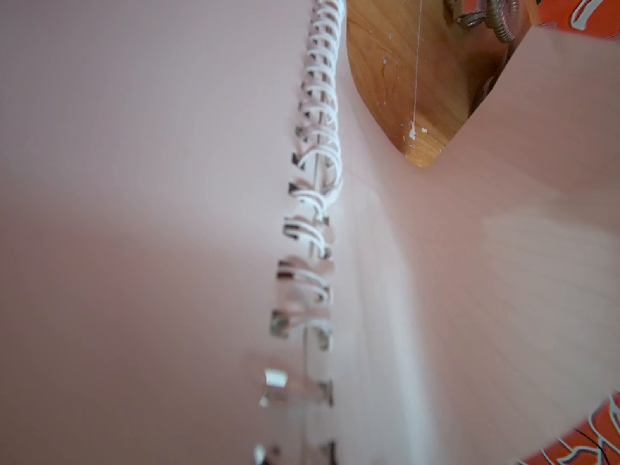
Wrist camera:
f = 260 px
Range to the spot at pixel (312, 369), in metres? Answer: 0.093 metres
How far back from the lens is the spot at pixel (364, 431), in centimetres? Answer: 9.8 centimetres
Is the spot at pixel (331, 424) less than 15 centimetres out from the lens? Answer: yes
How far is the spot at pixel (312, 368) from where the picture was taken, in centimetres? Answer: 9.4 centimetres
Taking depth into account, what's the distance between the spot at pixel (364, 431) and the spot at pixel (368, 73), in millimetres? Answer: 185 millimetres
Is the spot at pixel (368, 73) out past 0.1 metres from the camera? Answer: yes
